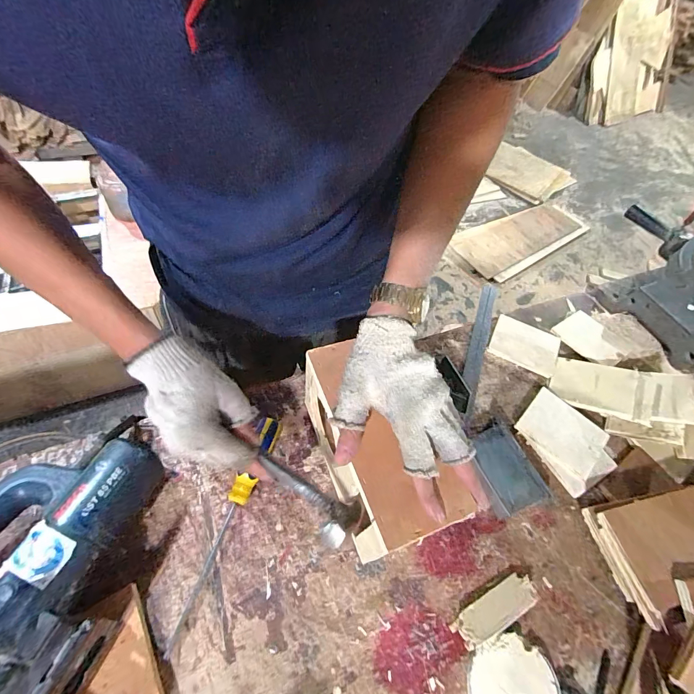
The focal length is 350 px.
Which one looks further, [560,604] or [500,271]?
[500,271]

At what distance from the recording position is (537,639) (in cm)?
35.5

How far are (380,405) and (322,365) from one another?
0.280 feet

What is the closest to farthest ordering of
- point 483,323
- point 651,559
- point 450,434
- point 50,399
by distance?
point 450,434 < point 651,559 < point 483,323 < point 50,399

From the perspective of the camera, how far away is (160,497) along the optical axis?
1.321ft

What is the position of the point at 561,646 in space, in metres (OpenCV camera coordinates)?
(0.214, 0.299, 0.354)

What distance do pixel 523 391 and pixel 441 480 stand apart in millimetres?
275

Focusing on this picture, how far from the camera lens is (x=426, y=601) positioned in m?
0.37

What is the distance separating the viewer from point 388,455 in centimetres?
32.3

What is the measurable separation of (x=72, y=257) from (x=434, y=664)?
51.8 centimetres

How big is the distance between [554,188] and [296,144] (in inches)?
94.67

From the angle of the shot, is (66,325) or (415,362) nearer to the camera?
(415,362)

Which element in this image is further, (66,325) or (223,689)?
(66,325)

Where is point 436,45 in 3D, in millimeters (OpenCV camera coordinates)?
(50, -168, 198)

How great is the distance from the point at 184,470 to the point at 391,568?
0.856 feet

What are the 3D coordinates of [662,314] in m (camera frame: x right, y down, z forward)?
(0.489, -0.050, 0.549)

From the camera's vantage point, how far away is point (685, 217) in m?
2.02

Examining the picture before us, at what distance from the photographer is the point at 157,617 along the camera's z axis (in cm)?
34.5

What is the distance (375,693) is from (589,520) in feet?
0.95

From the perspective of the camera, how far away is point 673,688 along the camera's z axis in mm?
305

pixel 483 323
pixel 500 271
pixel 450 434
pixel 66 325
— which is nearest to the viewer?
pixel 450 434

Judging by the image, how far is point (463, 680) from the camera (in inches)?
13.14

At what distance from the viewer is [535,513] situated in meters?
0.42
